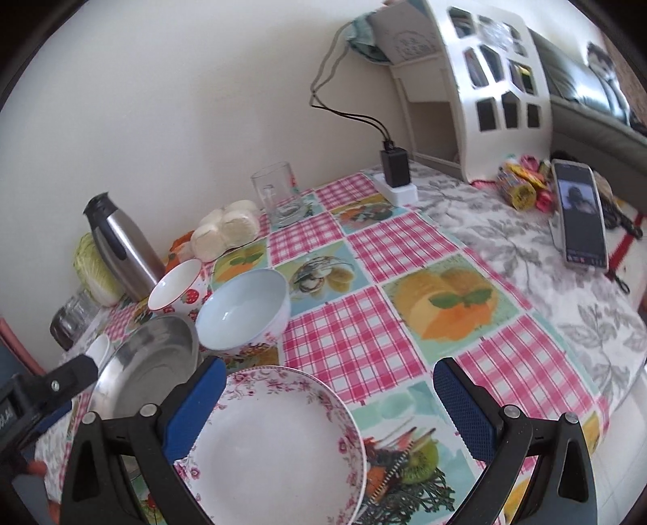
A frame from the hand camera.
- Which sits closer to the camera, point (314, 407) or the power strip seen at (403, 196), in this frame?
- point (314, 407)
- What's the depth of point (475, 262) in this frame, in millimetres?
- 266 millimetres
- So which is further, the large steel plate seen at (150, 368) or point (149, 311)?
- point (149, 311)
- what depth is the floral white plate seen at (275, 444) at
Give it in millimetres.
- 175 millimetres
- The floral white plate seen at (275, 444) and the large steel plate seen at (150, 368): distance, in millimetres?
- 212 millimetres
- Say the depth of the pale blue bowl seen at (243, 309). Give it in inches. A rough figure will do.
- 11 inches
